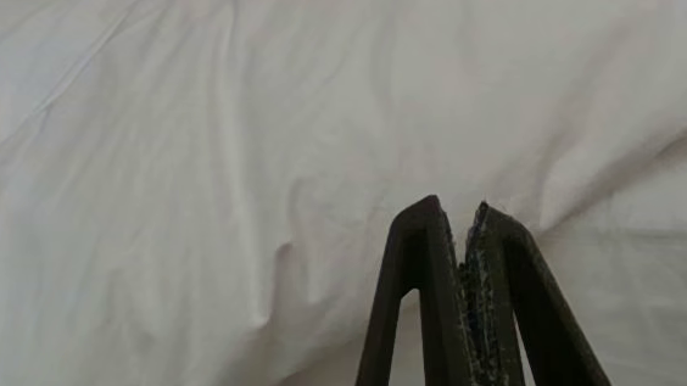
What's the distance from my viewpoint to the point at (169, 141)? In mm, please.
401 mm, roughly.
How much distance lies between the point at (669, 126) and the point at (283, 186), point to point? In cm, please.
Straight line: 19.7 cm.
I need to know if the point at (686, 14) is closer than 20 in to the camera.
Yep.
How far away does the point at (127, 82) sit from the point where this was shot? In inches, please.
Approximately 16.9 in.
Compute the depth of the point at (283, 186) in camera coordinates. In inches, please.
Close to 14.9 in.
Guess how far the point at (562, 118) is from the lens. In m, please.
0.393 m or so.
